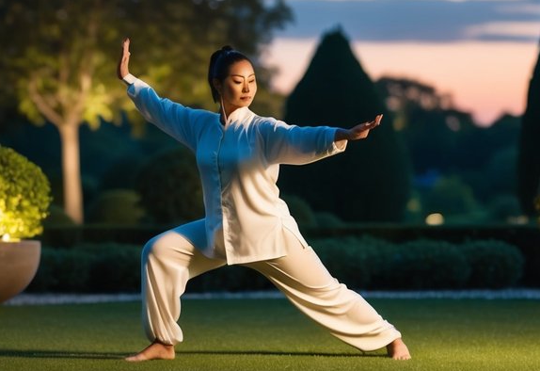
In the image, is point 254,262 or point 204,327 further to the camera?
point 204,327

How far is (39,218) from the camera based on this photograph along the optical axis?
14.3 m

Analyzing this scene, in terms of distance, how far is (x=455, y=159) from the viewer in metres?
52.5

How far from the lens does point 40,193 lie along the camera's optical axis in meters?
14.2

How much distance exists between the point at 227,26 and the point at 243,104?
23.5 m

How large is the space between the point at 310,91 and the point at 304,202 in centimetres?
409

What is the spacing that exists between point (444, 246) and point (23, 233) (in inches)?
241

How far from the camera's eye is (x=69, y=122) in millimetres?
30968

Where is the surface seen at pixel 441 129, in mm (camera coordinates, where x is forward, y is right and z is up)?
(53171, 7021, 2292)

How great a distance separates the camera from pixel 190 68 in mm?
31062

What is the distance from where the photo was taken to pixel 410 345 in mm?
10272

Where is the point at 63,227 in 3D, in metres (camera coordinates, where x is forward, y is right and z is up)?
(19.11, -3.04, -0.61)

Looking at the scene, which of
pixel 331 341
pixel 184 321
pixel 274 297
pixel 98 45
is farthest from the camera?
pixel 98 45

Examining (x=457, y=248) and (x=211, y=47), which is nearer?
(x=457, y=248)

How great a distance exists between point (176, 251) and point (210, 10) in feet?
77.4

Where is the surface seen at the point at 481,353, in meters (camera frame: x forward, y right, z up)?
(9.59, 1.54, -1.22)

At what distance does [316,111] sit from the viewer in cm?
2379

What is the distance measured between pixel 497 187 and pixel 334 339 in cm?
3746

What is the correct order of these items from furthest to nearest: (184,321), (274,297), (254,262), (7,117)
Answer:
(7,117)
(274,297)
(184,321)
(254,262)

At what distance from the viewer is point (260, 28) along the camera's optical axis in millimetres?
33647

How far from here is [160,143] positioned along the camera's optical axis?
5021cm

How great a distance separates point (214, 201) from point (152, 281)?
698mm

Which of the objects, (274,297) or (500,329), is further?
(274,297)
